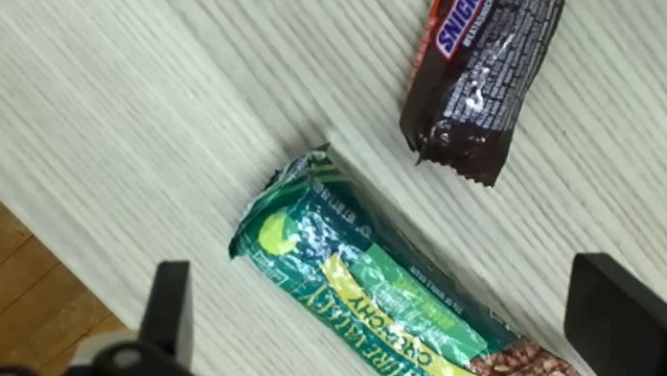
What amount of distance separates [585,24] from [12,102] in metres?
0.191

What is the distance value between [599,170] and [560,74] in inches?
1.40

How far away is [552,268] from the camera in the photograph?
25.5 cm

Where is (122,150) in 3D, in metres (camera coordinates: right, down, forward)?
(-0.075, -0.014, 0.242)

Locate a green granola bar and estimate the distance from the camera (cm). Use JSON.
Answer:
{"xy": [396, 305], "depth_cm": 23.4}

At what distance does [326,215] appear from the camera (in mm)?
225

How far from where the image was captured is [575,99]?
0.774 ft

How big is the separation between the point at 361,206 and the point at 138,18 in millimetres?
96

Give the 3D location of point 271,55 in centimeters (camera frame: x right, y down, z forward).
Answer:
(-2.1, -4.4, 23.1)

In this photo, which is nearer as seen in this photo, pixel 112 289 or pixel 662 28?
pixel 662 28

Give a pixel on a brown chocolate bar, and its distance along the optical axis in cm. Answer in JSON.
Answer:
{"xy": [495, 32], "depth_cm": 20.2}

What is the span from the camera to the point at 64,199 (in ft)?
0.815

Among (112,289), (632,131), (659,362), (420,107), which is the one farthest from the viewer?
(112,289)

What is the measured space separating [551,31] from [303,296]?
0.366ft

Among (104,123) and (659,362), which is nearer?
(659,362)

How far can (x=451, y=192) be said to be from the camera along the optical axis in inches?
9.70

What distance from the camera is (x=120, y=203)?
0.249m

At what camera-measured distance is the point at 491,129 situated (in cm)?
21.3

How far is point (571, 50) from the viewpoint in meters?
0.231
